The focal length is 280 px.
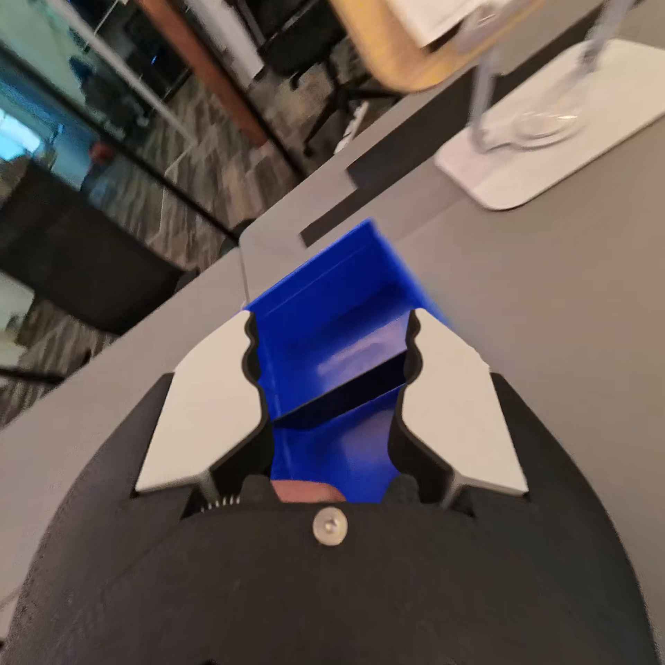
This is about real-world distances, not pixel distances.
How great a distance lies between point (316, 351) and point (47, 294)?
1114 millimetres

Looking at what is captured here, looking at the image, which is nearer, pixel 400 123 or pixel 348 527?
pixel 348 527

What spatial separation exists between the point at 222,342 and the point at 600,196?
391 mm

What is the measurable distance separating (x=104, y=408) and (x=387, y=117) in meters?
0.873

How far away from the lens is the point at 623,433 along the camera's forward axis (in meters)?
0.216

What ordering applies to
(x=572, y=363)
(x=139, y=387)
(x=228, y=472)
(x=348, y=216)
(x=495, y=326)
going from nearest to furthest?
(x=228, y=472) < (x=572, y=363) < (x=495, y=326) < (x=348, y=216) < (x=139, y=387)

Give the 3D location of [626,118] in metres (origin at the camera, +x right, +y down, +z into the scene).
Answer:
(0.312, -0.227, 0.297)

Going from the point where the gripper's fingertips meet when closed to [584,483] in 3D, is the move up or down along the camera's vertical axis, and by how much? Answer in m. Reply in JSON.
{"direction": "down", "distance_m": 0.042}

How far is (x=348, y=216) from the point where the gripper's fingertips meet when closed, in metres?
0.377

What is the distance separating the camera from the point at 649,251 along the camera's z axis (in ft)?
0.816

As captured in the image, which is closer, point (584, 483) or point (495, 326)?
point (584, 483)

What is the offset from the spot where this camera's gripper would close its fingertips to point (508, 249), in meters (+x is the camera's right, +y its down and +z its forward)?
(0.197, -0.083, 0.170)

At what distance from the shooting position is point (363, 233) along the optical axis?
0.997 ft

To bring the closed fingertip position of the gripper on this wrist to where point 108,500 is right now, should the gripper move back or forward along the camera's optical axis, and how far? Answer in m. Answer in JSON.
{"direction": "back", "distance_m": 0.087}

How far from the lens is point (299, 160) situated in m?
1.990

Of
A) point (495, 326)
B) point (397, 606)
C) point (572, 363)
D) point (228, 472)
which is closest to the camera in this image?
point (397, 606)

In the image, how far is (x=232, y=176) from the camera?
8.151 feet

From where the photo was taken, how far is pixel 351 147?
1.765 ft

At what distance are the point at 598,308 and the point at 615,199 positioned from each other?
4.74 inches

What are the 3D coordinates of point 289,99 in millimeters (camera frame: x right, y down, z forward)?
(-381, -2073, 2483)

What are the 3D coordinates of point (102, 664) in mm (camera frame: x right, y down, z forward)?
(-30, 43, 36)

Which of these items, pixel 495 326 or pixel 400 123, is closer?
pixel 495 326

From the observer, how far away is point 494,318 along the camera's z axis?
0.964ft

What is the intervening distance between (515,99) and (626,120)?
0.137 meters

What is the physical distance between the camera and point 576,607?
0.141 feet

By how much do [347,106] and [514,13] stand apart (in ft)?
5.963

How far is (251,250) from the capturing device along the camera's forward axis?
58.4 centimetres
